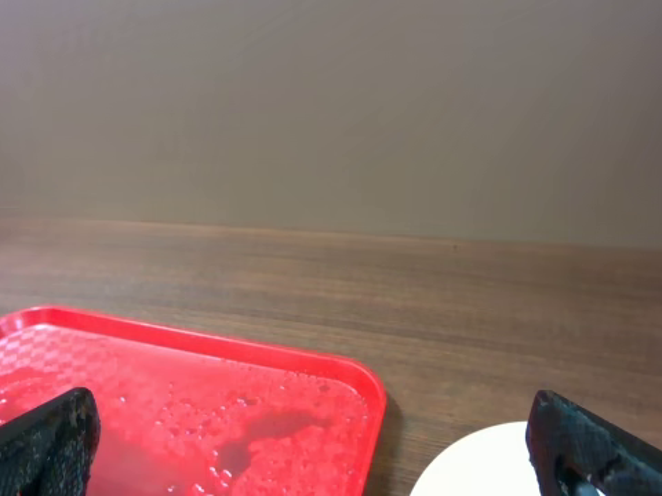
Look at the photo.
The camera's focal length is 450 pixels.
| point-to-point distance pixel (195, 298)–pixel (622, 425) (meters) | 0.408 |
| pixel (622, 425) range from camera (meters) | 0.320 |
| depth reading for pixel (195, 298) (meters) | 0.502 |
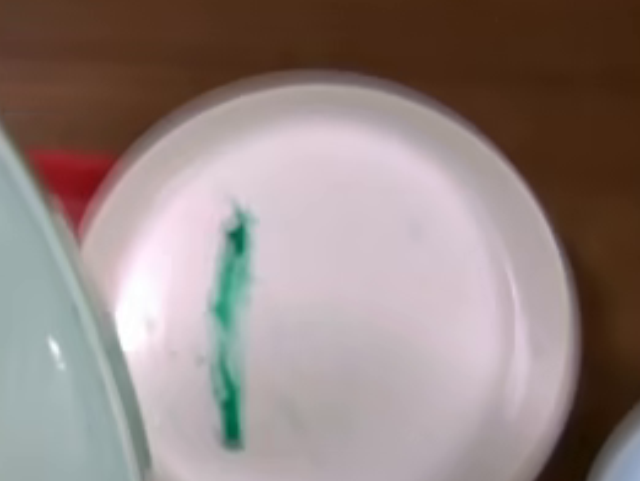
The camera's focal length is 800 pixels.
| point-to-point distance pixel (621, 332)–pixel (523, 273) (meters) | 0.061 |
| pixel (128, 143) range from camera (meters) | 0.356 |
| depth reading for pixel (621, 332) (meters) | 0.349 |
